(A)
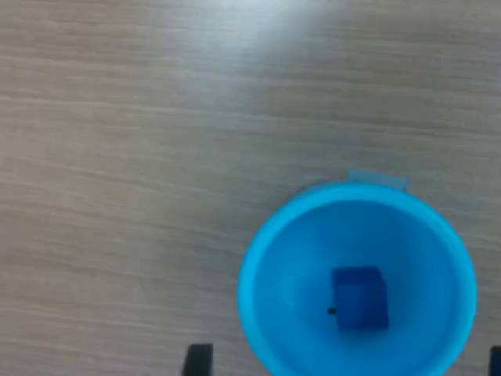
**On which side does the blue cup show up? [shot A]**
right

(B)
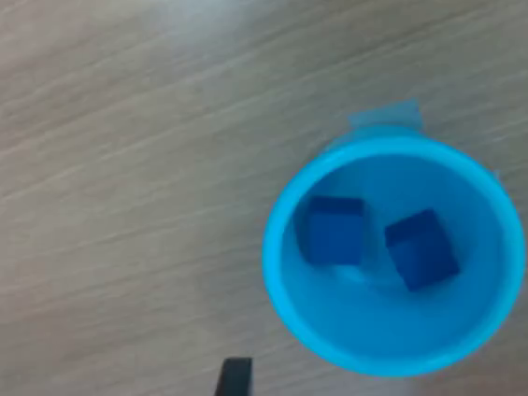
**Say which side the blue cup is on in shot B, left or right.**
right

